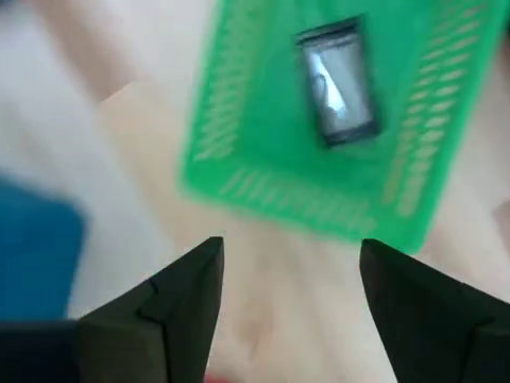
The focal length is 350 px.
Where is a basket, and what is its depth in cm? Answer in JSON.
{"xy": [356, 192], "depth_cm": 19.9}
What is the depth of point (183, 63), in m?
0.211
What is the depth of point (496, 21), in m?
0.139
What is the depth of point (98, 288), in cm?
24.2
